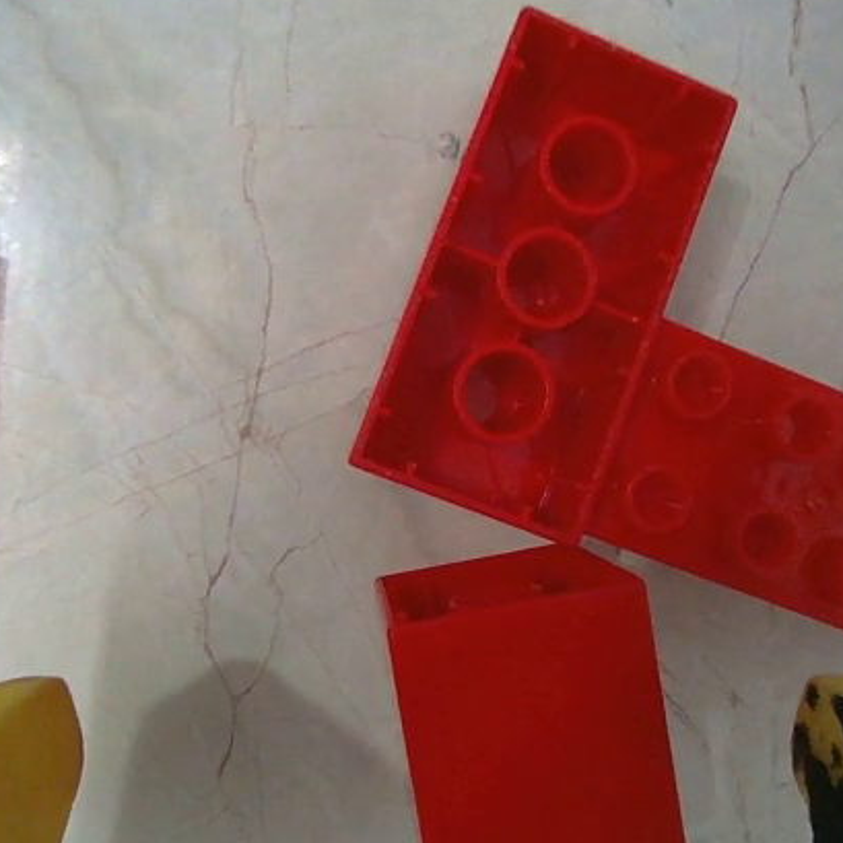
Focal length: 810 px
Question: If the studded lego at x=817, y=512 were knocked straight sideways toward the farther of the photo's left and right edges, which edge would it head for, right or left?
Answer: left

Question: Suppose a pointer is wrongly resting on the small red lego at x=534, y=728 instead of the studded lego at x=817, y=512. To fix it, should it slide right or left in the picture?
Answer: right

